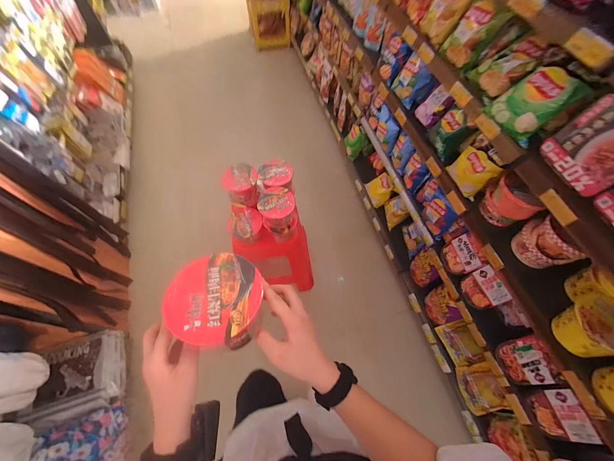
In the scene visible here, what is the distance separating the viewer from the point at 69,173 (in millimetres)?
1264

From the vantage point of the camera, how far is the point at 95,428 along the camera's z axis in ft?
3.305

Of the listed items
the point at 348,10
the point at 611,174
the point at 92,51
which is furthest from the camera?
the point at 92,51

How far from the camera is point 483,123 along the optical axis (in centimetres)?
77.1

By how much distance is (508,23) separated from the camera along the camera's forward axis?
744 mm

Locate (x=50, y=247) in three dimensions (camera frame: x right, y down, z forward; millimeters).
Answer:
(-967, 64, 1003)

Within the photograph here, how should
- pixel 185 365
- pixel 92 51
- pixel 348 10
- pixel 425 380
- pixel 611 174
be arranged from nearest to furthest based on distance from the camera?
pixel 185 365 < pixel 611 174 < pixel 425 380 < pixel 348 10 < pixel 92 51

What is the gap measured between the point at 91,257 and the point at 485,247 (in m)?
1.568

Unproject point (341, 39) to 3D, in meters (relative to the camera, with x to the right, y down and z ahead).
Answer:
(0.204, -1.125, 1.566)

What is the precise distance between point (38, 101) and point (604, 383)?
221.9 cm

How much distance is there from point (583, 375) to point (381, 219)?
3.188ft

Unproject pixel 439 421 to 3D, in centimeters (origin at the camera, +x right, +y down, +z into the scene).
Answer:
(60.8, 87.3, 121.9)

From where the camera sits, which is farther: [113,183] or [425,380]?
[113,183]

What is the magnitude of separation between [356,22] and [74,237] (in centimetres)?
169.0

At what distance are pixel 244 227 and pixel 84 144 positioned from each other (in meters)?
1.232

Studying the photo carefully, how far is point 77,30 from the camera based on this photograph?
1.744 m

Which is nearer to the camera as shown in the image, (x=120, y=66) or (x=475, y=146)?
(x=475, y=146)

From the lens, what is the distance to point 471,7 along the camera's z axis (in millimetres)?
764

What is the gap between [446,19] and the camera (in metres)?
0.846

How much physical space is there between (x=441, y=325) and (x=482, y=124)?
824 mm

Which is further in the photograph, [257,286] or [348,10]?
[348,10]

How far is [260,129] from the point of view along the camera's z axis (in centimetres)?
272.9

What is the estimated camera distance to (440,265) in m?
1.125
